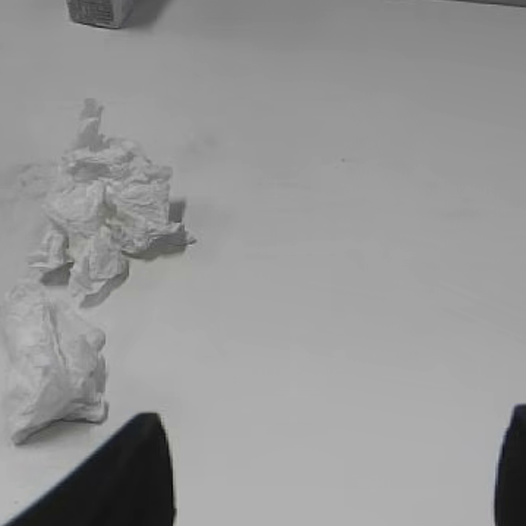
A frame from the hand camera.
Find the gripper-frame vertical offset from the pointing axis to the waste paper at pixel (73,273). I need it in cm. down by 7.3 cm
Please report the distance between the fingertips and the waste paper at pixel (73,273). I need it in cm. about 33.2 cm
